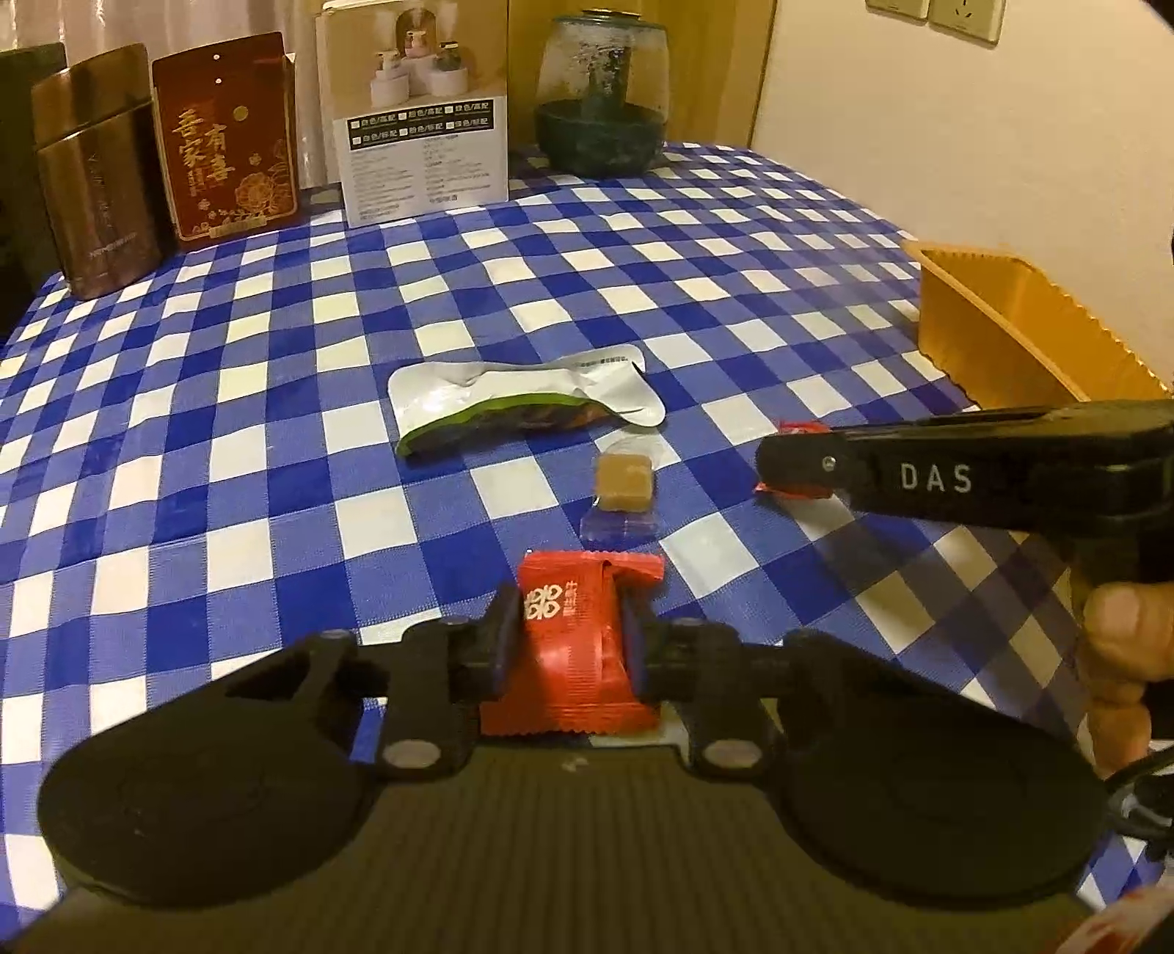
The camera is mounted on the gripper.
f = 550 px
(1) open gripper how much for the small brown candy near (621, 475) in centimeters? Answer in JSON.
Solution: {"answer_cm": 2}
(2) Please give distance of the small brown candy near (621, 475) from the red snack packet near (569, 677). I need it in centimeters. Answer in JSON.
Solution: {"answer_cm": 9}
